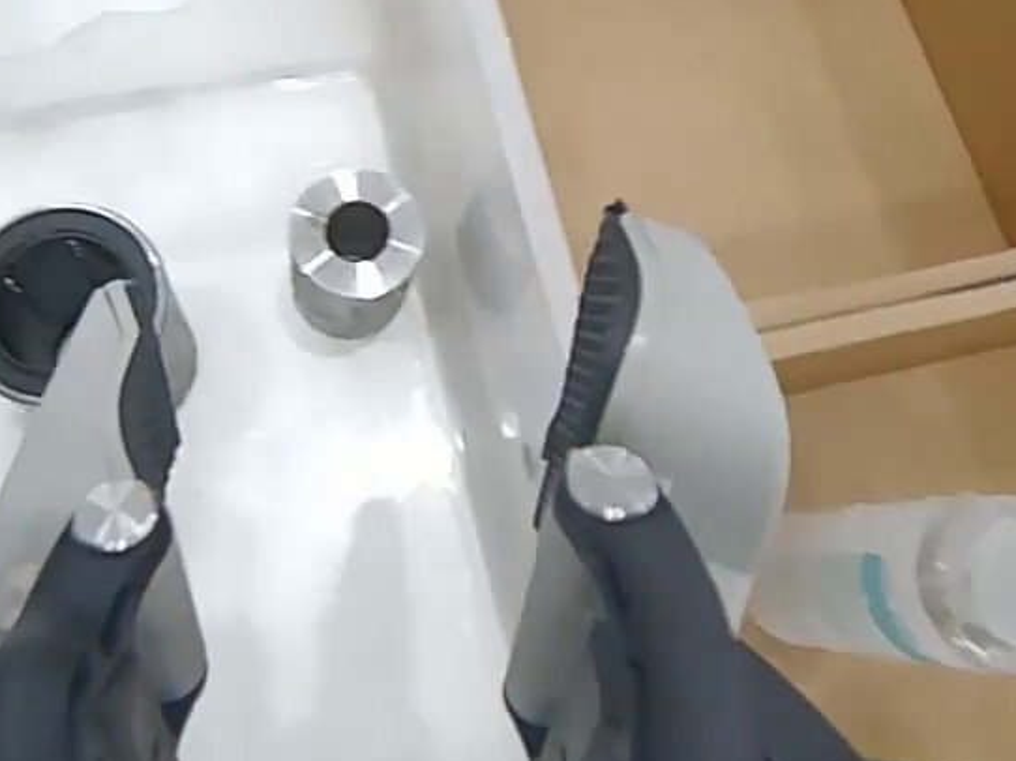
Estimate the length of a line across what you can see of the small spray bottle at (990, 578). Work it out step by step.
True span ≈ 3.8 cm
Edges: (990, 495), (990, 671)
Apparent span = 671 - 495 = 176 px
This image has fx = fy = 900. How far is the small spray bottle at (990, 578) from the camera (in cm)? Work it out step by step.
Depth = focal length * true span / apparent span = 900 * 3.8 / 176 = 19.4 cm
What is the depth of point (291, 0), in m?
0.278
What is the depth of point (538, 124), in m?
0.314
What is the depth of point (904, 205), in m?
0.319
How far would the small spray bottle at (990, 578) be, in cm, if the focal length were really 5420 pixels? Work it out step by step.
Depth = focal length * true span / apparent span = 5420 * 3.8 / 176 = 117.0 cm
